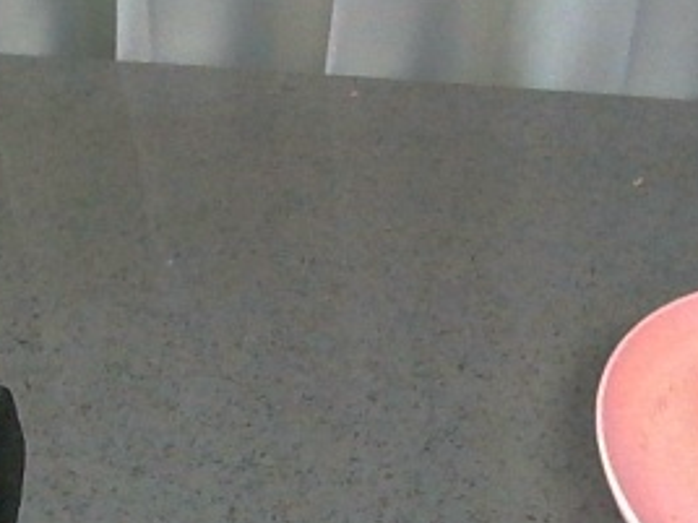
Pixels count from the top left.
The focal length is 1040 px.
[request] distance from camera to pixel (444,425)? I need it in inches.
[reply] 17.5 in
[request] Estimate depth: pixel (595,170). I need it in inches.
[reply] 25.0 in
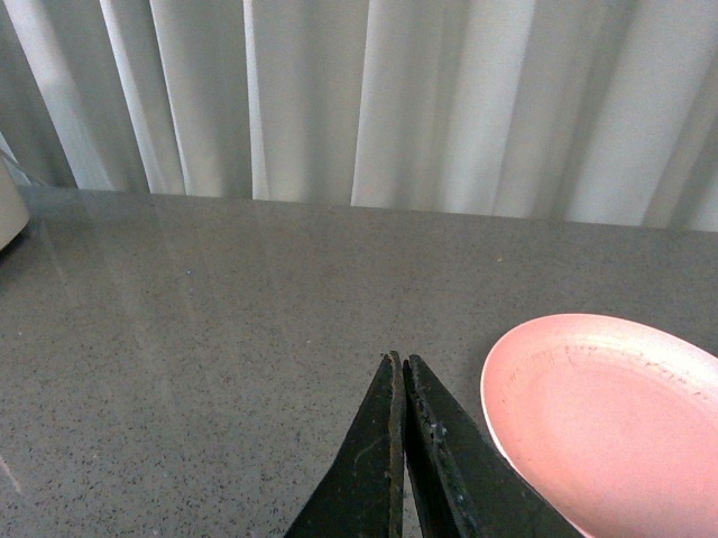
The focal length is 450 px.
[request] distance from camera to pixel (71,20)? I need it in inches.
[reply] 22.9 in
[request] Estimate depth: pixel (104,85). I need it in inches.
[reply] 25.3 in
